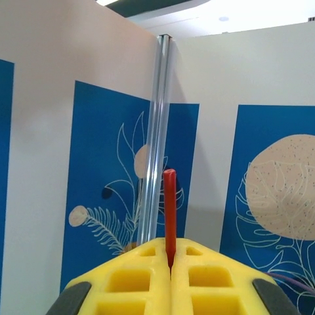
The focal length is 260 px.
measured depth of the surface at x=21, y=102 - 0.485m
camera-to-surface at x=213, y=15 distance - 2.691m
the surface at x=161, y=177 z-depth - 0.766m
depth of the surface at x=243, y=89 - 0.636m
